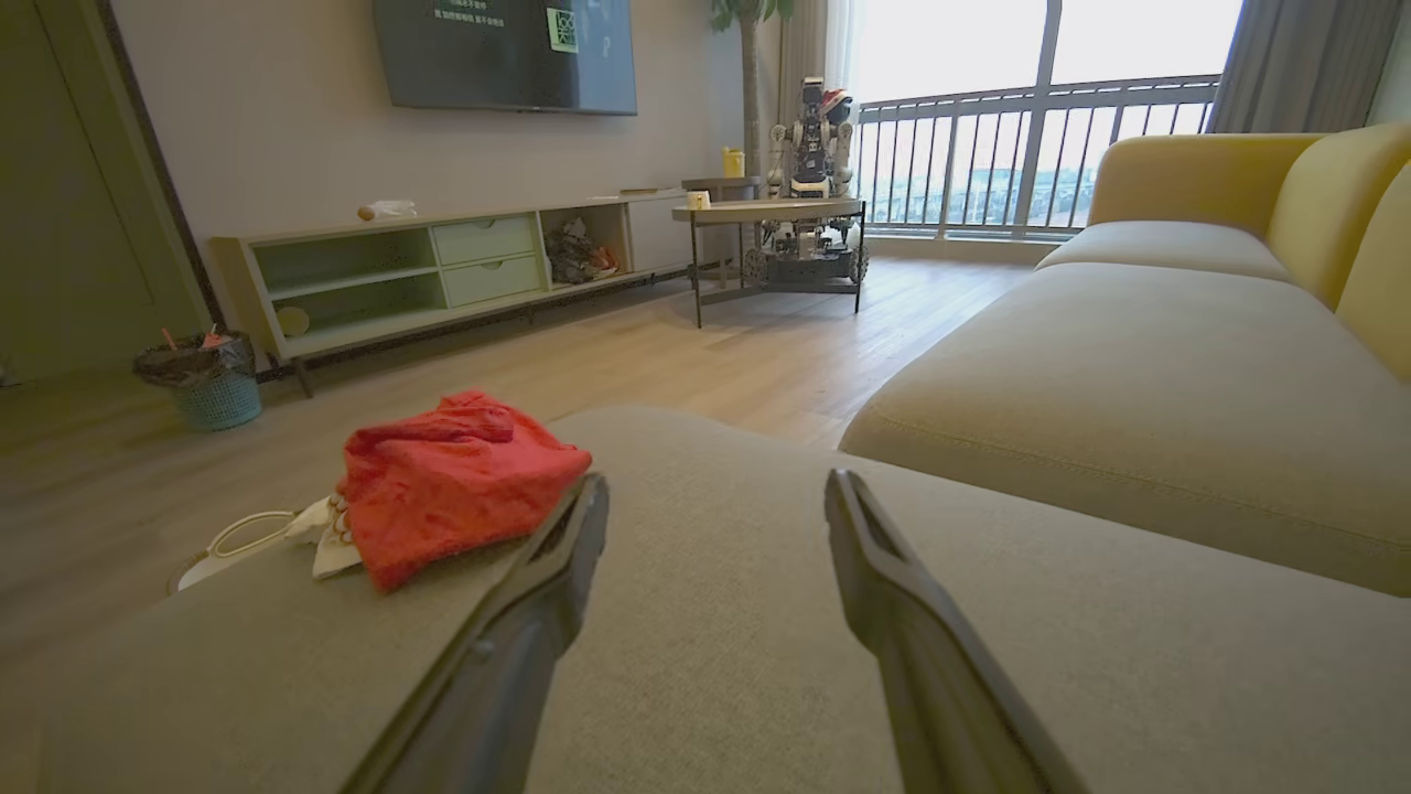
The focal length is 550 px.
For a two-finger grasp, how wide is the red garment in metres? Format: JSON
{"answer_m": 0.146}
